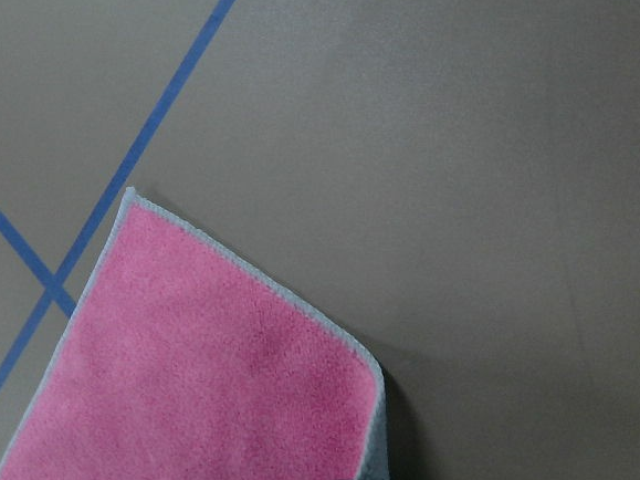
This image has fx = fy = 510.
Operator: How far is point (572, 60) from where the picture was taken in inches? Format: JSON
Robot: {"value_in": 7.8}
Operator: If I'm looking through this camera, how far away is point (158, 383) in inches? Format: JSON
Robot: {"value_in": 10.0}
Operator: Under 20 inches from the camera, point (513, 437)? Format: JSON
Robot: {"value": true}
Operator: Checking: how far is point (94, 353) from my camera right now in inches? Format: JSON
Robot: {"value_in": 11.0}
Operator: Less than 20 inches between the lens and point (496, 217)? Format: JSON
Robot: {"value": true}
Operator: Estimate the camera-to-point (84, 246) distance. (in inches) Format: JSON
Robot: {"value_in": 11.8}
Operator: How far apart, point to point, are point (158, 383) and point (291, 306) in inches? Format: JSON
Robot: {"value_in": 3.2}
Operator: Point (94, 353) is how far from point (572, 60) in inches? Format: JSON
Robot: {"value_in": 10.6}
